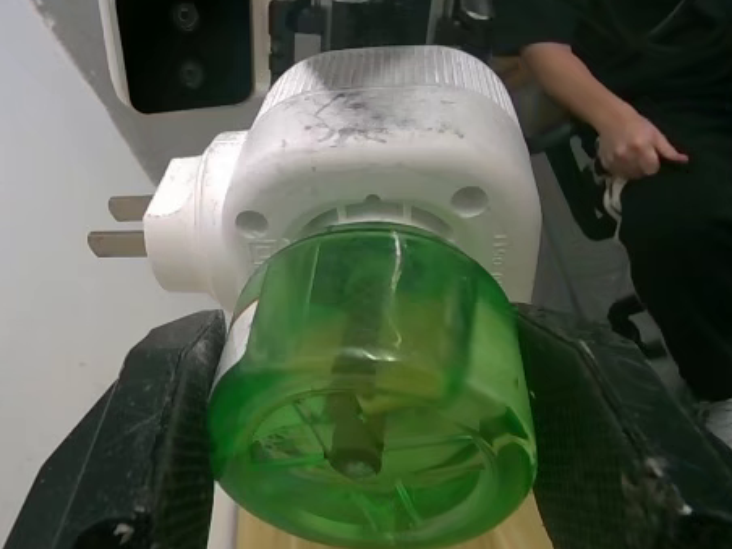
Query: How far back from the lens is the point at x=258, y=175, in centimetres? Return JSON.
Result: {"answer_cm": 9.3}
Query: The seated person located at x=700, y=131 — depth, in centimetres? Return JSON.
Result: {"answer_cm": 98.1}
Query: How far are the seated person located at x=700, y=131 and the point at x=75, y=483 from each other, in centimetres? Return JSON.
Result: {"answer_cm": 108.4}
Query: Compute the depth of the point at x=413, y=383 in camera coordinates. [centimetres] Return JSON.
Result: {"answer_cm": 6.9}
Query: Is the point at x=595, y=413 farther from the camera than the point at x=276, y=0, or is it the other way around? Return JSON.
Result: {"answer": "point at x=276, y=0"}
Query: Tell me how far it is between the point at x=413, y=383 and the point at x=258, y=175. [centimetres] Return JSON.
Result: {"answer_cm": 4.2}
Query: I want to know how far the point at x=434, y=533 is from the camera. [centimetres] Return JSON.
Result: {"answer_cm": 8.5}
